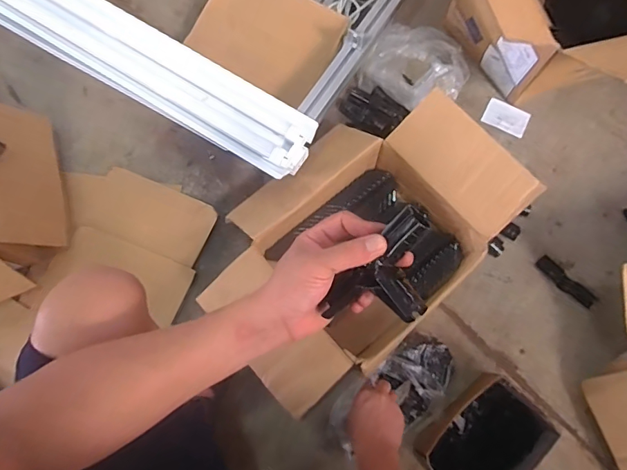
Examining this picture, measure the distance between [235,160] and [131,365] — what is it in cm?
62.0

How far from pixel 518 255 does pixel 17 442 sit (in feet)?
2.741

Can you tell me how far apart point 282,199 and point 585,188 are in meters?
0.625

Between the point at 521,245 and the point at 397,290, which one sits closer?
the point at 397,290

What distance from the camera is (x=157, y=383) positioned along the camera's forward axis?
1.329ft

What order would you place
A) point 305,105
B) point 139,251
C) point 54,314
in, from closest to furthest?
point 54,314
point 305,105
point 139,251

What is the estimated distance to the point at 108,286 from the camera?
47.4cm

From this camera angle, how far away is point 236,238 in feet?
2.976

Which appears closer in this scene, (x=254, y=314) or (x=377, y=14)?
(x=254, y=314)

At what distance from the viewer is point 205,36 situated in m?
0.957

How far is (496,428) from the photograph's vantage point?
31.56 inches

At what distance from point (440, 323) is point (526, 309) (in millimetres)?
171

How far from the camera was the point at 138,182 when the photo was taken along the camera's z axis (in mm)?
957

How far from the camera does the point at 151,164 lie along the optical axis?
96.9 centimetres

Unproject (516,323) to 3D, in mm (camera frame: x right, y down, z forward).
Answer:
(393, 170, 858)

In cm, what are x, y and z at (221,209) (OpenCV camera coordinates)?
(-19.2, -5.5, 94.2)

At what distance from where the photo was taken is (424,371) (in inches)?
32.29

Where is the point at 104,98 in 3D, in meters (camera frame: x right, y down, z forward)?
(-0.467, -0.307, 1.011)

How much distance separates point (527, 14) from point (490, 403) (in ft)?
2.213

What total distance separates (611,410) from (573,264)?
0.275 m

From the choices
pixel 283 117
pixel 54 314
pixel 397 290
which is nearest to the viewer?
pixel 397 290

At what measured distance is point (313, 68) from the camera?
97.4 centimetres

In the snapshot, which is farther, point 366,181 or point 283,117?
point 366,181
